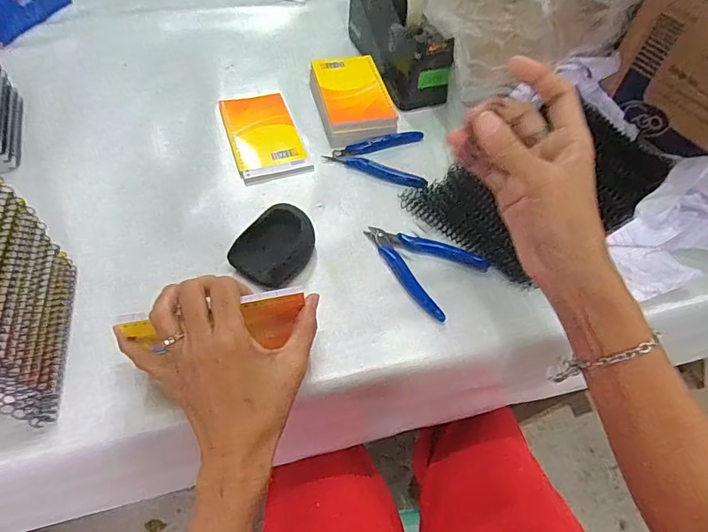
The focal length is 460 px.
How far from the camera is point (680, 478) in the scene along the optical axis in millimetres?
294

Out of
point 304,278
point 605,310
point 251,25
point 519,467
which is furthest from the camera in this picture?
point 251,25

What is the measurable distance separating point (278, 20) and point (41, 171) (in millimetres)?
387

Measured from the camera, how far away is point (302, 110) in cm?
58.3

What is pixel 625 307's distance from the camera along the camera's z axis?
28.9 centimetres

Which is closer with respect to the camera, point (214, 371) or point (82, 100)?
point (214, 371)

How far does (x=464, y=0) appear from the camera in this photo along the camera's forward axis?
18.49 inches

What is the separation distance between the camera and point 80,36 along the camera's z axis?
632mm

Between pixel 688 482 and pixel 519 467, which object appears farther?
pixel 519 467

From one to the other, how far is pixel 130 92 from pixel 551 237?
0.535m

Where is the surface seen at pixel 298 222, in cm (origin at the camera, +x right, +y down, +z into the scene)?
(-5.4, -4.3, 45.4)

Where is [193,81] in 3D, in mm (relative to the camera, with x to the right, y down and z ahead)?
(-206, -237, 595)

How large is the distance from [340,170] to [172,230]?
19.1 cm

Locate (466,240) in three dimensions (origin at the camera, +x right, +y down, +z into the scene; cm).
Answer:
(11.5, -2.6, 47.2)

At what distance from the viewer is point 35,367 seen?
0.348 meters

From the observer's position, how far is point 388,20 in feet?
1.915

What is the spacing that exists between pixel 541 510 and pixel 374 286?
316mm

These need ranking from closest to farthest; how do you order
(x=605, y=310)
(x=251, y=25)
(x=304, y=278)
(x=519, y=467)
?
(x=605, y=310) < (x=304, y=278) < (x=519, y=467) < (x=251, y=25)

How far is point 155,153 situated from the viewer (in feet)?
1.698

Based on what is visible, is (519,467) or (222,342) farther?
(519,467)

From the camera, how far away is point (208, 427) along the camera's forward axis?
31.1 centimetres

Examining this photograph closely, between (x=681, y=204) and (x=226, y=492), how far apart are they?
19.17 inches

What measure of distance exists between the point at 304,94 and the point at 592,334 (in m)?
0.456
